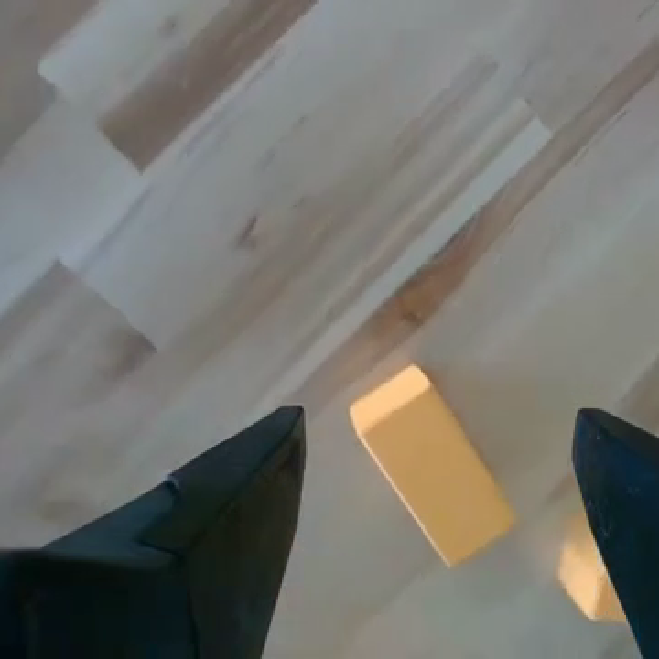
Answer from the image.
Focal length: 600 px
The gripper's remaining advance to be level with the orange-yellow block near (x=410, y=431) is 7.2 cm.
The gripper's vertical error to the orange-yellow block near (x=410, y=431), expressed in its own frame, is 3.9 cm down.
